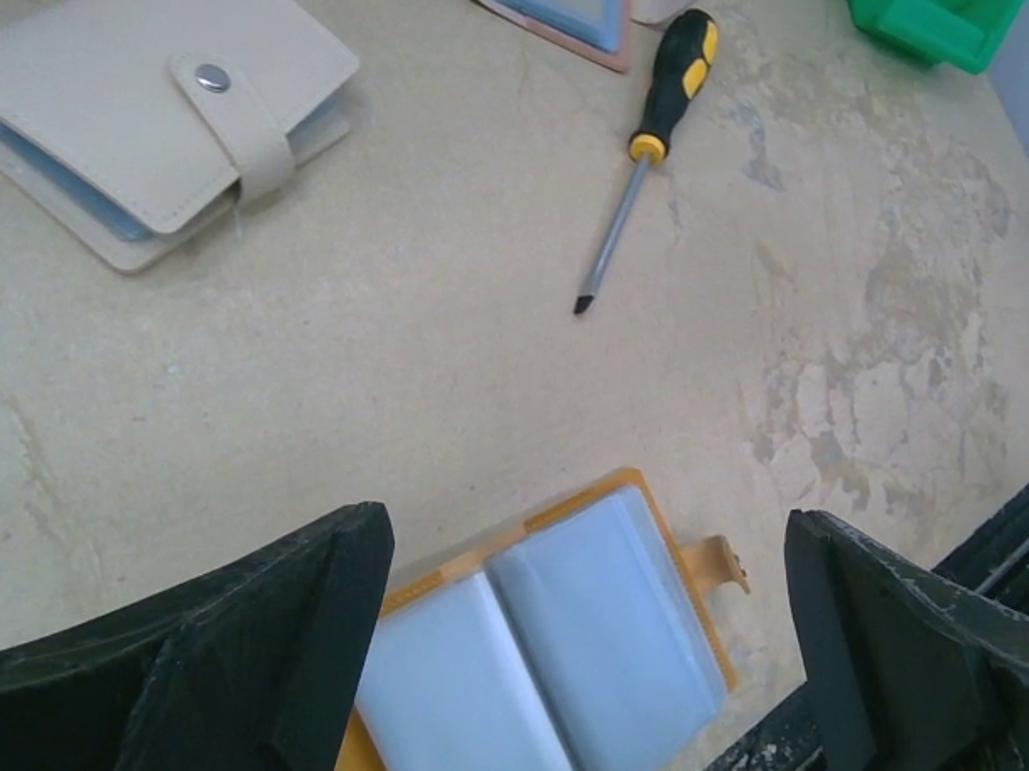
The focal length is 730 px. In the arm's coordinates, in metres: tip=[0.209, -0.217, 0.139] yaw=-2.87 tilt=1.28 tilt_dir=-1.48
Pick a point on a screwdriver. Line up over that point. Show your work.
Screwdriver: pixel (689, 39)
Where the gripper would land: (415, 590)
Offset right in the picture ≈ 0.105 m
Offset up in the picture ≈ 0.284 m
Picture right, in the arm's axes = (cos(yaw), sin(yaw)) = (cos(-2.87), sin(-2.87)) = (-0.963, -0.268)
Picture up, in the arm's axes = (-sin(yaw), cos(yaw)) = (0.268, -0.963)
Move = offset right * picture right + offset up * picture up = 0.105 * (-0.963, -0.268) + 0.284 * (0.268, -0.963) = (-0.025, -0.302) m
Target = tip + move = (0.209, -0.217) + (-0.025, -0.302) = (0.184, -0.519) m
Distance to move = sqrt((-0.025)^2 + (-0.302)^2) = 0.303 m
Lined up before the move (within 0.02 m)? 0.303 >= 0.02, so no
